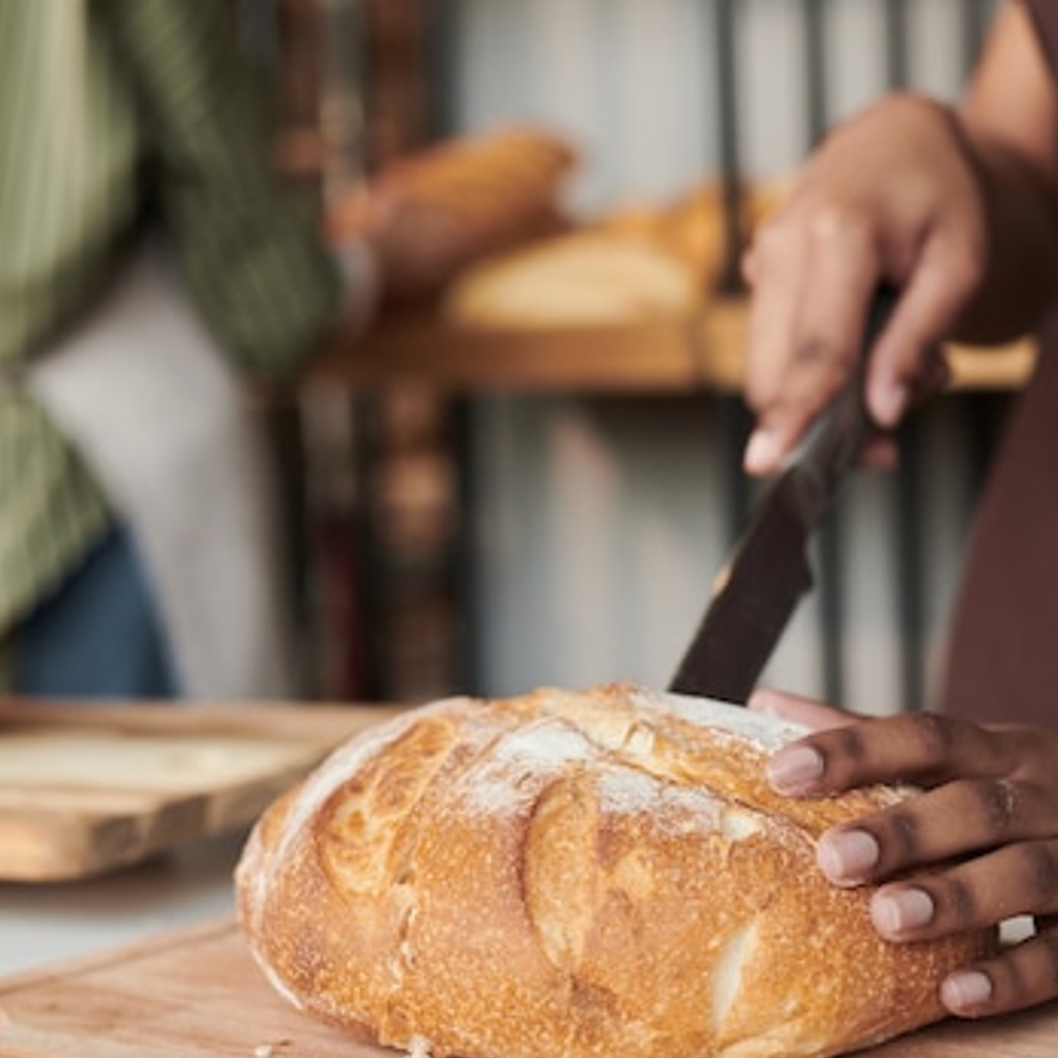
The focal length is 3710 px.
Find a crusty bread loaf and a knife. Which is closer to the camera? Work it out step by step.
Crusty bread loaf: at (580, 894), depth ≈ 107.3 cm
Knife: at (779, 544), depth ≈ 126.4 cm
Comparison: 107.3 < 126.4
Closer: crusty bread loaf
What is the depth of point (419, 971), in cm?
108.0
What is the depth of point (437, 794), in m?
1.106
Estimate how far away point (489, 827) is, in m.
1.085
